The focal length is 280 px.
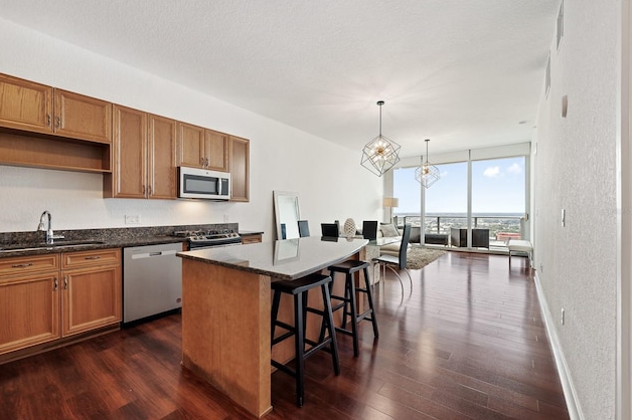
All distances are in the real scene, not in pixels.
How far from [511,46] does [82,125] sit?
440 centimetres

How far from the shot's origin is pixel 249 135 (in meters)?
4.72

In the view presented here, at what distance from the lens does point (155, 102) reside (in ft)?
11.5

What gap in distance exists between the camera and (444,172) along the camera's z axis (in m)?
8.30

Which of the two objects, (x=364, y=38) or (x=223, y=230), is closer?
(x=364, y=38)

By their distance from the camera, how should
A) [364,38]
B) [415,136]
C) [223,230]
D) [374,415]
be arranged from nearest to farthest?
[374,415]
[364,38]
[223,230]
[415,136]

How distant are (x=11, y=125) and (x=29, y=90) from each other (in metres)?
0.36

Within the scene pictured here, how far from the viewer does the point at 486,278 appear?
15.4 feet

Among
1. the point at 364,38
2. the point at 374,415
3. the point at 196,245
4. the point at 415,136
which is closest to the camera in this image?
the point at 374,415

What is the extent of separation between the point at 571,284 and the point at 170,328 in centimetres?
340

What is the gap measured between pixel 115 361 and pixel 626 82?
3.37 m

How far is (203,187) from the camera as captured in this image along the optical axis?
12.5 ft

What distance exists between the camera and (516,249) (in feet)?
17.7

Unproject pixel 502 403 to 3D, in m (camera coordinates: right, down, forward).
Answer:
(1.16, 1.20, 1.71)

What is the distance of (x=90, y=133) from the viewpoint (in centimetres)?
282

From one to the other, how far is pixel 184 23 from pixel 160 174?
5.53 feet

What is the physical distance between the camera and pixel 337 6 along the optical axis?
2.29m

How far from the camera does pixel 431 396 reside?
5.81 ft

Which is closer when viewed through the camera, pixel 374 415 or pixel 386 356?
pixel 374 415

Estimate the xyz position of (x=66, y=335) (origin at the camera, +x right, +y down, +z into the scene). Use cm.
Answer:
(-221, 111, 247)

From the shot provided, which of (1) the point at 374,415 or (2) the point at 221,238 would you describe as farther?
(2) the point at 221,238

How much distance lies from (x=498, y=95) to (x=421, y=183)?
4104 millimetres

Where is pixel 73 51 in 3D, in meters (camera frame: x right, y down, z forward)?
(-2.48, -1.63, 2.87)
